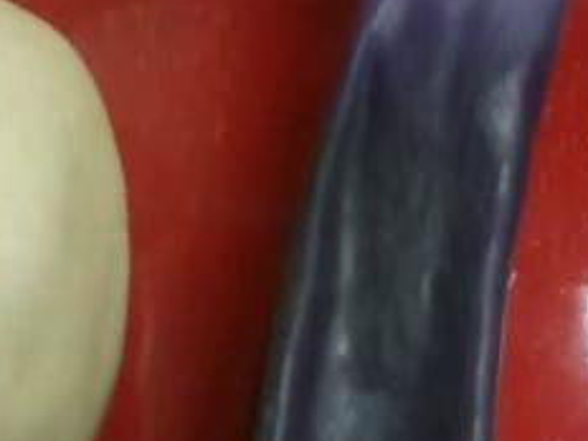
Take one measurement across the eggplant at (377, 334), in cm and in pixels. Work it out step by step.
Physical size ≈ 2.8 cm
Opposite edges: (282, 322), (498, 350)
Size in pixels = √((498 - 282)² + (350 - 322)²) = 218 px
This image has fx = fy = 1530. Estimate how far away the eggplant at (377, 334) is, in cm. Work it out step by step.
Distance = focal length × physical size / size in pixels = 1530 × 2.8 / 218 = 19.7 cm
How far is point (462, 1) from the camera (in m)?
0.21
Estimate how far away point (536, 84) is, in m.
0.21
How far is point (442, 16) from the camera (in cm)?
21.2
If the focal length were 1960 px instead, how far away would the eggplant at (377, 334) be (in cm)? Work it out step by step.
Distance = focal length × physical size / size in pixels = 1960 × 2.8 / 218 = 25.2 cm
